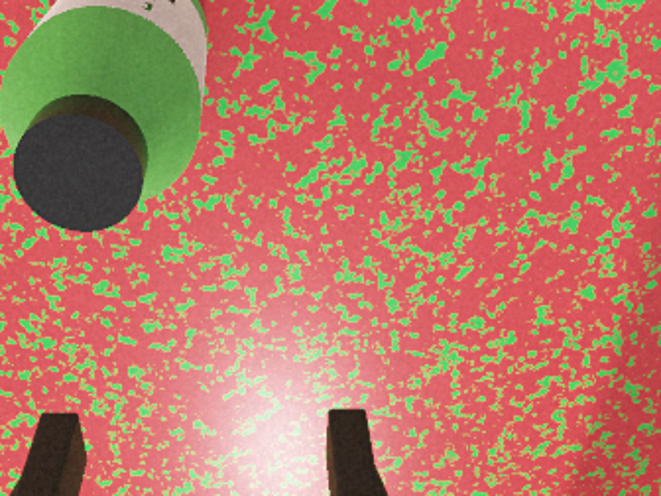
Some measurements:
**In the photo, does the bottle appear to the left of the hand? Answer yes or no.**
Yes

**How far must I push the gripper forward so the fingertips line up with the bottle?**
8.7 cm

